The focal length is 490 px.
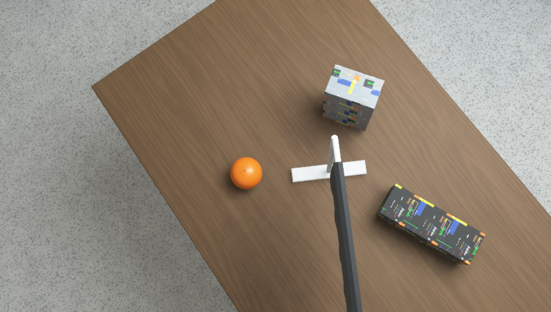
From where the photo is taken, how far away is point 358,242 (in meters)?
1.046

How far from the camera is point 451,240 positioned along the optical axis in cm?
96.5

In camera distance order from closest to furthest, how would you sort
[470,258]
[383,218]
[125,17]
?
1. [470,258]
2. [383,218]
3. [125,17]

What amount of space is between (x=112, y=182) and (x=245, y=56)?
1109mm

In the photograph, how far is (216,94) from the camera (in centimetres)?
113.4

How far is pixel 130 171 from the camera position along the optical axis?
6.635ft

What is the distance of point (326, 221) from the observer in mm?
1059

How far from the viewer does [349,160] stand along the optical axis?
1081 millimetres

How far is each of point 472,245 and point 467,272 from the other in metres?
0.089

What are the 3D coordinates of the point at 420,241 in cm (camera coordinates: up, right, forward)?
(-17.9, 30.3, 103.7)

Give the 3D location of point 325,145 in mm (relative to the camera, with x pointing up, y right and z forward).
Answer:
(24, 111, 1092)

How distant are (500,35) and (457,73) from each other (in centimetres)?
24.1

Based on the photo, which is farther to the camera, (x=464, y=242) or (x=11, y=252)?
(x=11, y=252)

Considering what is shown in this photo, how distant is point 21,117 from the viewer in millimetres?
2104

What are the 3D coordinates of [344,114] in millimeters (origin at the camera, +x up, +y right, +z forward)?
(87, 142, 1025)

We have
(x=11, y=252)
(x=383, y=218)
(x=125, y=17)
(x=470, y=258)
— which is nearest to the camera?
(x=470, y=258)

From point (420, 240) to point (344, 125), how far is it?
0.959 ft

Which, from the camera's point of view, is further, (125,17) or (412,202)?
(125,17)

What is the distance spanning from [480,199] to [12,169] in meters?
1.840

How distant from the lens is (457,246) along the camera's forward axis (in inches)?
37.89

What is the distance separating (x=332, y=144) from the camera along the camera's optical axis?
29.93 inches

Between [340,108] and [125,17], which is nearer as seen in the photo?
[340,108]

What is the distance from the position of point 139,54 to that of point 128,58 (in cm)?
101.5
